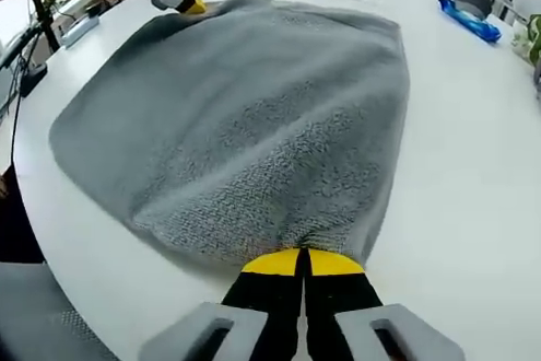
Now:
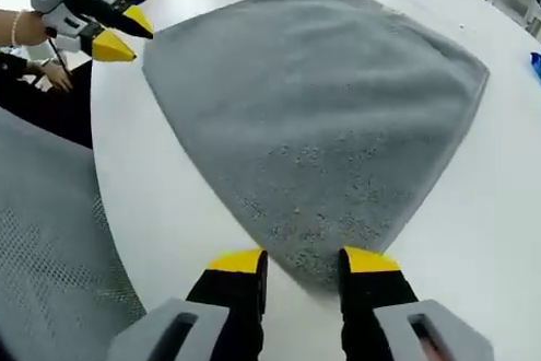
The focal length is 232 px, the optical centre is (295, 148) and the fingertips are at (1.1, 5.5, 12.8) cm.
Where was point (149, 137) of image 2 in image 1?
[91, 233]
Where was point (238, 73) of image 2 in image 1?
[156, 124]
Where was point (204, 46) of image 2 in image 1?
[113, 105]
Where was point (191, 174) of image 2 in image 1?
[148, 254]
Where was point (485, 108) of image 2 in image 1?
[415, 63]
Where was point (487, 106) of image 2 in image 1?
[416, 60]
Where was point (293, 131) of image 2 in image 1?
[242, 160]
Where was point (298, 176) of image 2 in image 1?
[266, 196]
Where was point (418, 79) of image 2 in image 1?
[343, 59]
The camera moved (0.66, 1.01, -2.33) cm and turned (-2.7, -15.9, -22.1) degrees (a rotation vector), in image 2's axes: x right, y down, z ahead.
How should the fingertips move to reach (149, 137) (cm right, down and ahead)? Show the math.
Same point in image 1: (91, 233)
Lens distortion: too large to triangulate
Depth by eye ≈ 17.8 cm
Right of the camera ≈ -13.2 cm
Down from the camera ≈ -1.0 cm
From the fingertips = (right, down, depth) − fingertips = (-13.2, -1.0, 17.8) − (1.1, 5.5, 12.8) = (-14.3, -6.5, 5.0) cm
Between the fingers? no
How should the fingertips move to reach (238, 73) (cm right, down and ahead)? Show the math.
Same point in image 1: (156, 124)
Lens distortion: too large to triangulate
Depth by eye ≈ 21.5 cm
Right of the camera ≈ -5.6 cm
Down from the camera ≈ -7.3 cm
From the fingertips = (right, down, depth) − fingertips = (-5.6, -7.3, 21.5) − (1.1, 5.5, 12.8) = (-6.7, -12.8, 8.7) cm
Between the fingers? no
